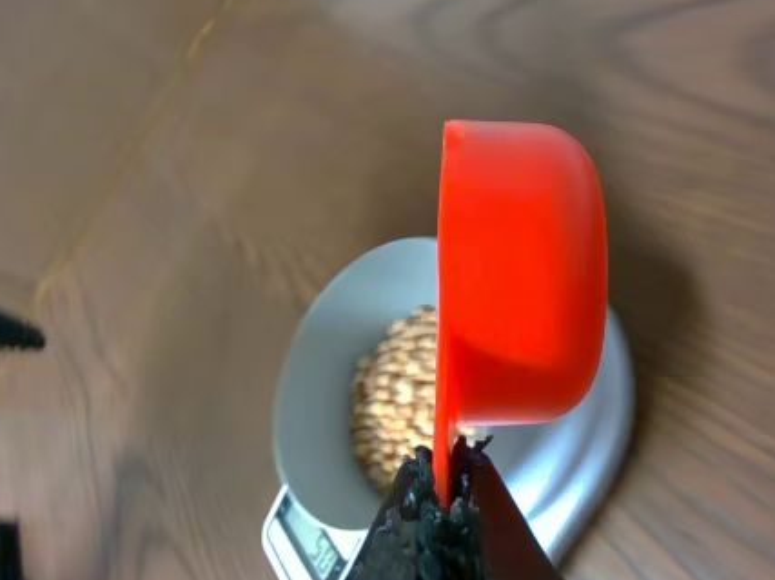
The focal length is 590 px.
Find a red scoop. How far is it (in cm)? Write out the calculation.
Position in the image: (521, 209)
Endpoints: (440, 313), (603, 315)
Size in pixels = sqrt((603 - 440)**2 + (315 - 313)**2) = 163 px
Real size ~ 2.6 cm
Distance from the camera = focal length * real size / size in pixels = 590 * 2.6 / 163 = 9.4 cm
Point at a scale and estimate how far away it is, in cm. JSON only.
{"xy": [558, 457], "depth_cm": 22.2}
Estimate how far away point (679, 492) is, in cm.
22.5
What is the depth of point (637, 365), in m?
0.255
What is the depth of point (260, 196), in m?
0.545
